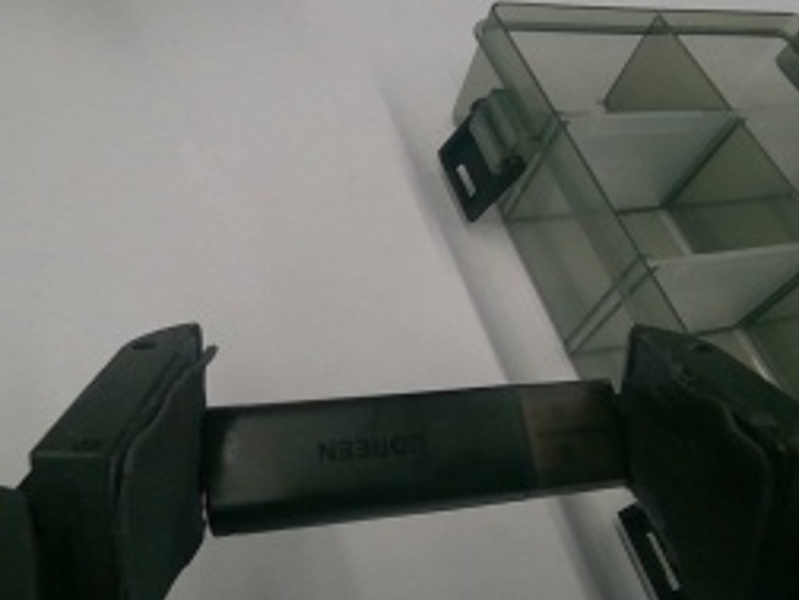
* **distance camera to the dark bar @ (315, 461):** 8.1cm
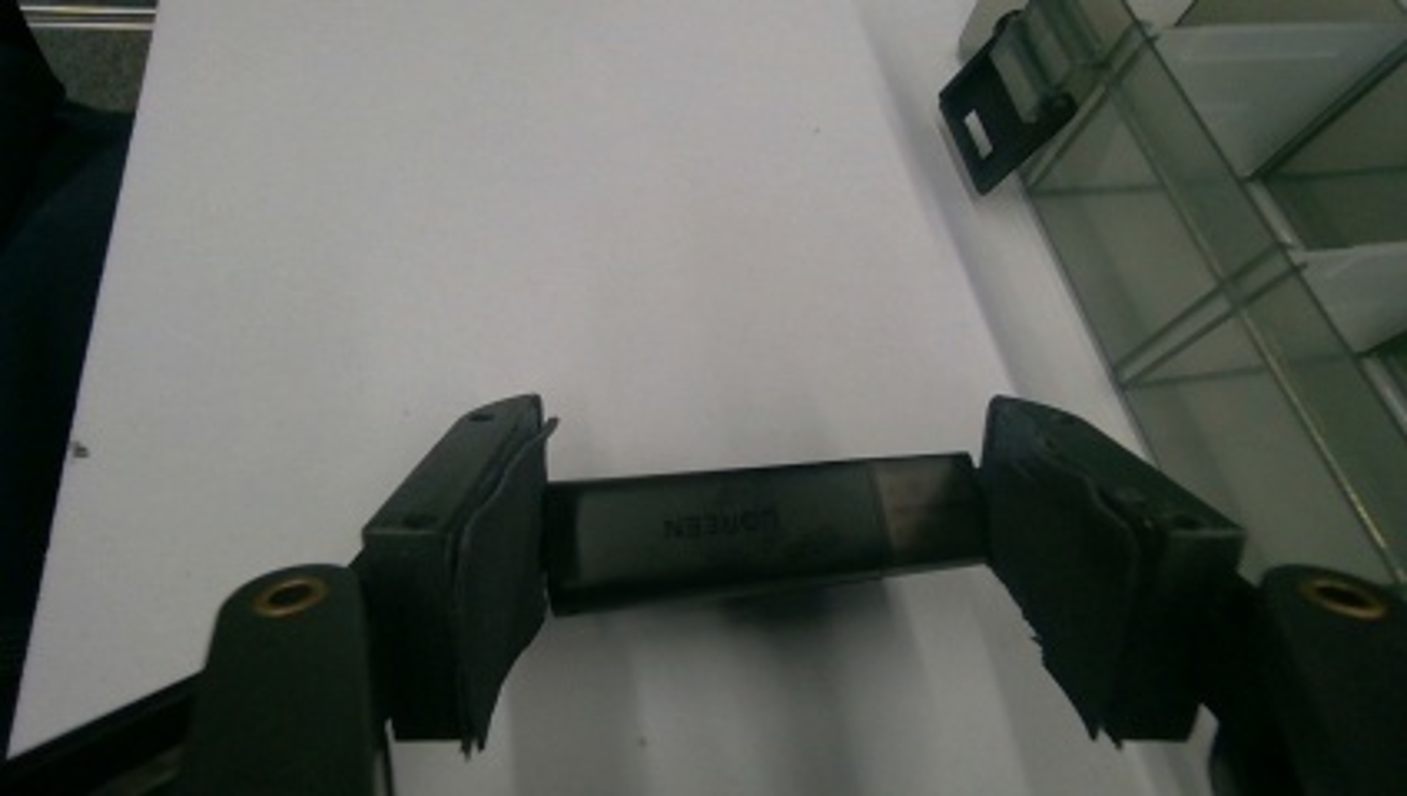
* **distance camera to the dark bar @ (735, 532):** 8.3cm
